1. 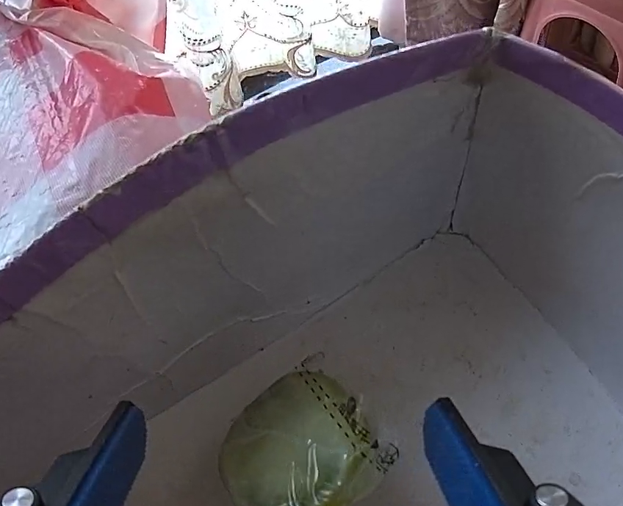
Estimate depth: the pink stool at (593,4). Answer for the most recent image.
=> 63.1 centimetres.
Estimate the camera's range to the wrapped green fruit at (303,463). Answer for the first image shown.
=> Depth: 14.0 centimetres.
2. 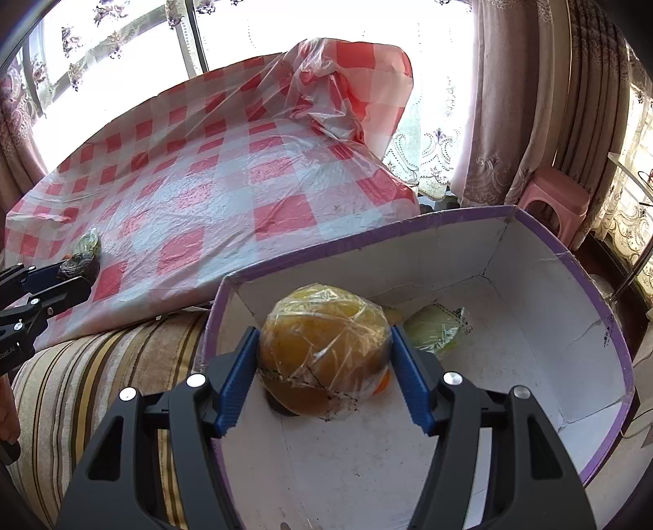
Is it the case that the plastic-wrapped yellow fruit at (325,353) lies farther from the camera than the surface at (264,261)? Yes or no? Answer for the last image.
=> no
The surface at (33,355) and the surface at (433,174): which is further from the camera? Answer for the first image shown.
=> The surface at (433,174), by depth.
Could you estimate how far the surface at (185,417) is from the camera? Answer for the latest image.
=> That's 5.5 centimetres.
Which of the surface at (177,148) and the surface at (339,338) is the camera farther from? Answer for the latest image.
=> the surface at (177,148)
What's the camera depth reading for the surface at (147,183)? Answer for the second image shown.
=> I'd estimate 38.2 centimetres.
